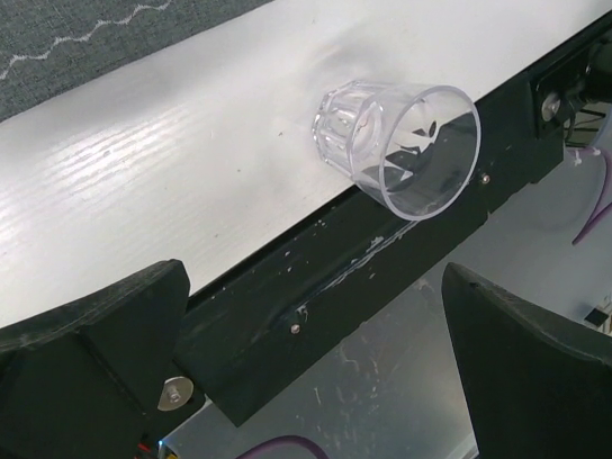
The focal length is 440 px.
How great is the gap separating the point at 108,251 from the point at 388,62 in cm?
23.6

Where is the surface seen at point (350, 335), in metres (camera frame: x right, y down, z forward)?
(0.043, 0.101, 0.420)

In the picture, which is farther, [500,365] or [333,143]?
[333,143]

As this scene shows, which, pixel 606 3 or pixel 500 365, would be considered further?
pixel 606 3

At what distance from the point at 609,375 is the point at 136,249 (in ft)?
0.88

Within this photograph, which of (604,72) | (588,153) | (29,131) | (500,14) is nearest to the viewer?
(29,131)

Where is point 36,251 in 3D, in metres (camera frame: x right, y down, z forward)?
(-0.152, 0.012, 0.254)

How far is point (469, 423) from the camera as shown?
619 mm

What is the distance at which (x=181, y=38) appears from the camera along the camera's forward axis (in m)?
0.25

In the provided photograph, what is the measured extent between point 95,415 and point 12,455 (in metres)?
0.02

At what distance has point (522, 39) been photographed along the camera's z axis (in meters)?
0.39

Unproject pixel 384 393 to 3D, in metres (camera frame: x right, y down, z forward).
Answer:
(0.086, 0.180, 0.484)

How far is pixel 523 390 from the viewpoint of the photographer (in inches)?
3.43

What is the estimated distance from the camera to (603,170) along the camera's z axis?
56.1cm

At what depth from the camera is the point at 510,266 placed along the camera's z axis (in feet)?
1.73

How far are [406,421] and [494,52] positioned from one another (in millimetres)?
420

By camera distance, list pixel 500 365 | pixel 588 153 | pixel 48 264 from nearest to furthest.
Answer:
pixel 500 365 → pixel 48 264 → pixel 588 153

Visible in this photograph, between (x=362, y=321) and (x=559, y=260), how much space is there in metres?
0.35

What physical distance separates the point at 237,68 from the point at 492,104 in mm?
252

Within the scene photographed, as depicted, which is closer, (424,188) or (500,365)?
(500,365)

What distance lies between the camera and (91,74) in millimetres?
233

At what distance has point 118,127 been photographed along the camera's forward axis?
251 mm

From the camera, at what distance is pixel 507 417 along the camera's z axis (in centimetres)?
9.5
